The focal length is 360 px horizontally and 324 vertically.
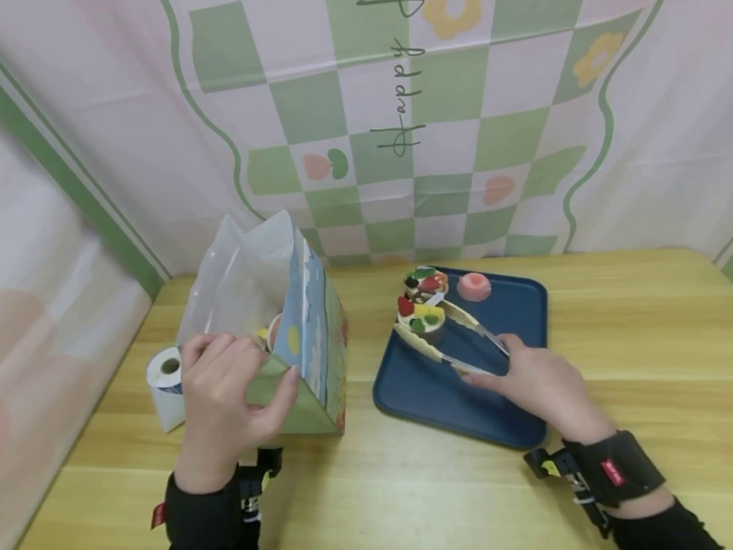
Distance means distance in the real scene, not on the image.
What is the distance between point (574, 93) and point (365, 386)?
49.5 cm

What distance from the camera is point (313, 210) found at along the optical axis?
0.594 m

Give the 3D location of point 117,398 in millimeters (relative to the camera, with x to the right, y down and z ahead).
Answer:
(-394, 216, 550)

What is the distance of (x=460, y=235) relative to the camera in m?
0.649

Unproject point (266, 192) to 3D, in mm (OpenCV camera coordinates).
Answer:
(-157, -144, 564)

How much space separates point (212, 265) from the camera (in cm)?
40.1

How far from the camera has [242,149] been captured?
0.499 metres

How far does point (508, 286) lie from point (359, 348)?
28.5 cm

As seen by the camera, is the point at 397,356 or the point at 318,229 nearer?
the point at 397,356

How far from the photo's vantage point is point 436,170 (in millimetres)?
534

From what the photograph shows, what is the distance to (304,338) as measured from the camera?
36.0 cm

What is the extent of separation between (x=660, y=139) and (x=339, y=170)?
43.4 cm

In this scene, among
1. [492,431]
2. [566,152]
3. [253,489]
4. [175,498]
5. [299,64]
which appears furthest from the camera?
[566,152]

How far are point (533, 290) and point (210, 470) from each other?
0.546 metres

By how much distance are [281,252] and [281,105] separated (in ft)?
0.674

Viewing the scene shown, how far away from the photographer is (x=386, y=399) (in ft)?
1.702

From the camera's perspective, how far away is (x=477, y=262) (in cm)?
69.4

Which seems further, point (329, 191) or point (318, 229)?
point (318, 229)

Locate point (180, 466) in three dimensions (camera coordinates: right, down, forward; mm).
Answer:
(-155, 178, 293)

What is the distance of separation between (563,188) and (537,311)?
214 mm

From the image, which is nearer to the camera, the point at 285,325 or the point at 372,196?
the point at 285,325

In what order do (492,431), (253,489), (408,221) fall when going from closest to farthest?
(253,489) < (492,431) < (408,221)

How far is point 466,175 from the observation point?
0.538 meters
